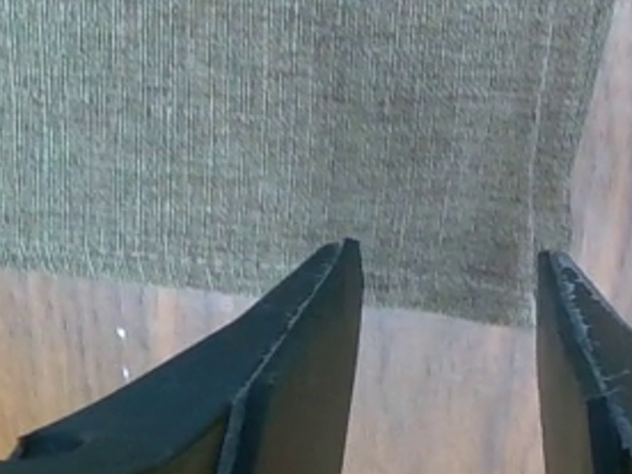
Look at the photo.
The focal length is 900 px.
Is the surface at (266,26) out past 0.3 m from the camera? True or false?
false
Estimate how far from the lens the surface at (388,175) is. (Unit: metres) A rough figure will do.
about 0.18 m
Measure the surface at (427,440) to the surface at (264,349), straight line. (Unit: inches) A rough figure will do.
about 5 in
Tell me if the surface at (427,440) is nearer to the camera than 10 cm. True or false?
false
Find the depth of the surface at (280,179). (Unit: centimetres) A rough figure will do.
about 18 cm
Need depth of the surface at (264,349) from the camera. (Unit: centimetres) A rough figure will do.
about 10 cm
